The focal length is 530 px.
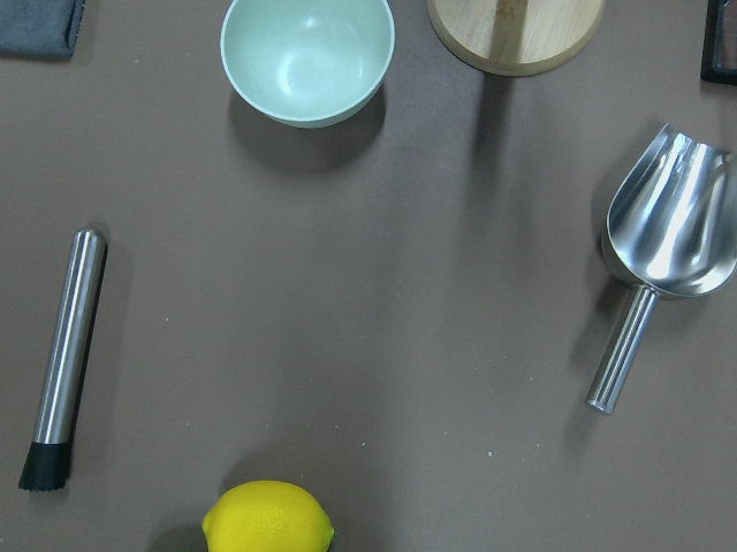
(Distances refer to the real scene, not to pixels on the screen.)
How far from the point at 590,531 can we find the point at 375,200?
303 millimetres

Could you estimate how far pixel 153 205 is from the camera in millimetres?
454

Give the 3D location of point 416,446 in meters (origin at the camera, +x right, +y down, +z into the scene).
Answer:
(0.036, 0.134, 0.413)

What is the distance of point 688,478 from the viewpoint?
39.7cm

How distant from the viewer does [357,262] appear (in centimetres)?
43.6

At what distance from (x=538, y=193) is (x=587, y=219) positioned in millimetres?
44

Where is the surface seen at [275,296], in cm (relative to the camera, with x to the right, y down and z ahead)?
(-7.7, 1.8, 43.6)

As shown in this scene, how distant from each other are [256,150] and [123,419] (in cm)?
24.7

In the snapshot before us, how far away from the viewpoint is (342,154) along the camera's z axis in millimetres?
450

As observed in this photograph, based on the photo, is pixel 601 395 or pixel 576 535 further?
pixel 576 535

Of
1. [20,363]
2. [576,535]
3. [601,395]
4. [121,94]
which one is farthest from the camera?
[121,94]

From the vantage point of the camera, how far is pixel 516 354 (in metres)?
0.418

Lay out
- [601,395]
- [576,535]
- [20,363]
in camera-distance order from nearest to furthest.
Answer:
[601,395] < [576,535] < [20,363]

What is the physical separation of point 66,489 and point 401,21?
47.9 centimetres

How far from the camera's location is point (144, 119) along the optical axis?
466mm

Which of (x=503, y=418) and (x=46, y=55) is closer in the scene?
(x=503, y=418)

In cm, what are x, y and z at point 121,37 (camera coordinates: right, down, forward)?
(-22.4, -21.4, 47.9)

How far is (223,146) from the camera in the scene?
1.503ft

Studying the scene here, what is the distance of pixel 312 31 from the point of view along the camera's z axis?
0.451 m

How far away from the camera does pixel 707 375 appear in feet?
1.334

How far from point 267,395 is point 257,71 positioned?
263 mm

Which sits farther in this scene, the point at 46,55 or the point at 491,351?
the point at 46,55

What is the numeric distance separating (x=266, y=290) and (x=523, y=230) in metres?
0.215
